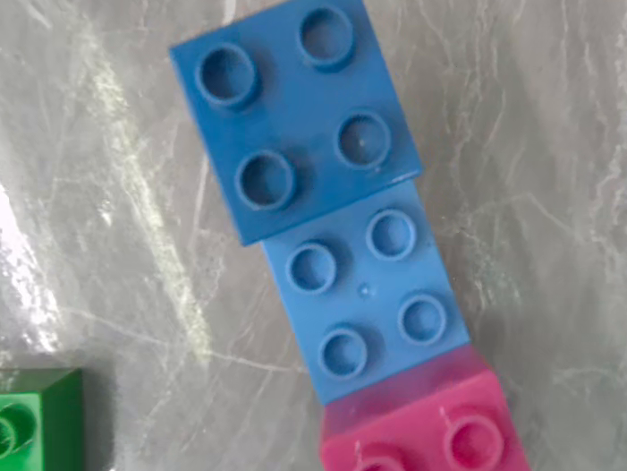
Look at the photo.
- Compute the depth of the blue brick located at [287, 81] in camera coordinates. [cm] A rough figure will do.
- 10 centimetres
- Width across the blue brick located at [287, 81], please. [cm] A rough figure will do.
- 3 centimetres
